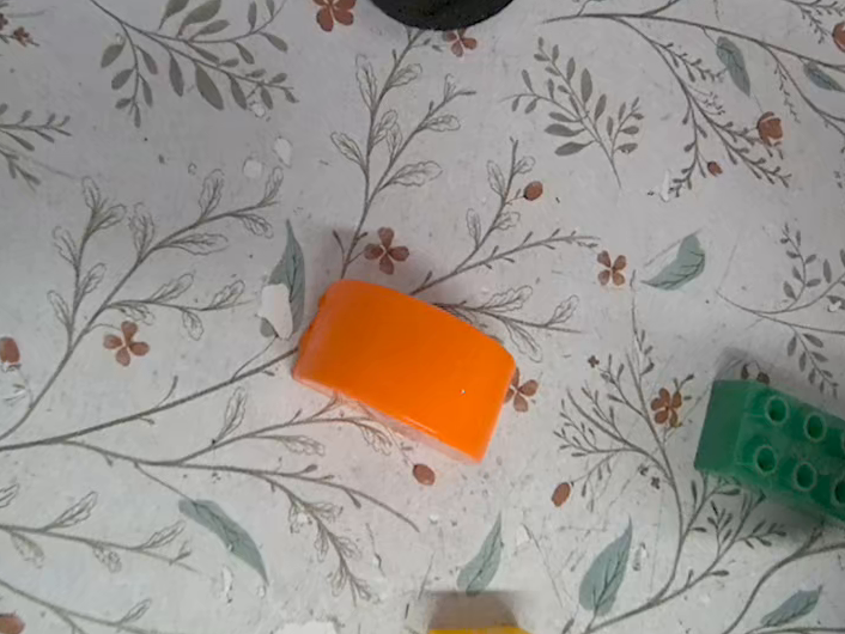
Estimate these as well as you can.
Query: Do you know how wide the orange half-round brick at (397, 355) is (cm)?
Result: 3.2 cm
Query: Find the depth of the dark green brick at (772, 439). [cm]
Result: 27.2 cm
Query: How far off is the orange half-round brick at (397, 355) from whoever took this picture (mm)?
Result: 226 mm
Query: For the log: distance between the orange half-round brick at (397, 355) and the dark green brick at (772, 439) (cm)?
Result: 14.1 cm
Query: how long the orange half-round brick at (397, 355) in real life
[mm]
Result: 60 mm
